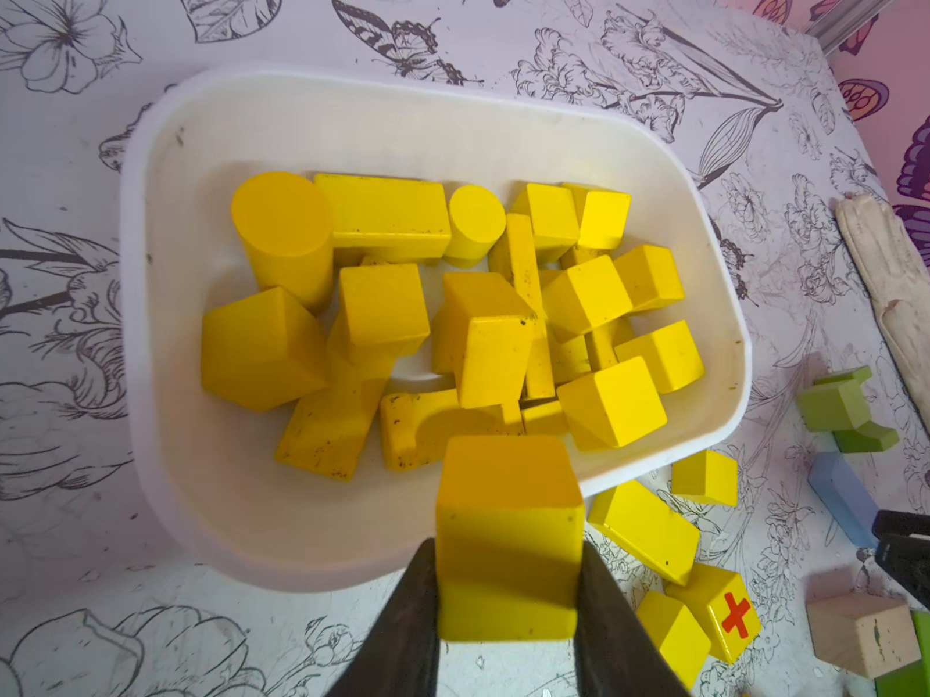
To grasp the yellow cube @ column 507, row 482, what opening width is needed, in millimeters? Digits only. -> 29
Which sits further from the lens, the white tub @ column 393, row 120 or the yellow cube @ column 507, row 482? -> white tub
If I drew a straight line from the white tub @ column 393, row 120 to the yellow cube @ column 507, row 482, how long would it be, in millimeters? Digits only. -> 151
